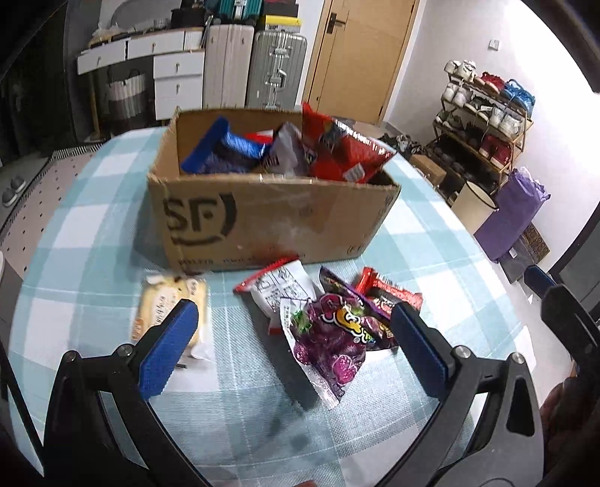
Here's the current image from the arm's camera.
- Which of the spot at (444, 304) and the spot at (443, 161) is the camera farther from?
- The spot at (443, 161), by depth.
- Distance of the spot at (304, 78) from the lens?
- Roughly 6.9 feet from the viewpoint.
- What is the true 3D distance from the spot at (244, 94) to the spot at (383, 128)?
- About 6.9 feet apart.
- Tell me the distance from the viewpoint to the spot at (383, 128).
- About 9.3 feet.
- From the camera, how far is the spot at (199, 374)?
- Somewhere near 0.5 feet.
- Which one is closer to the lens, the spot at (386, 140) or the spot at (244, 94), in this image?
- Pretty sure it's the spot at (244, 94).
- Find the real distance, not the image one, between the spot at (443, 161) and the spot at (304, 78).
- Close to 5.4 feet.
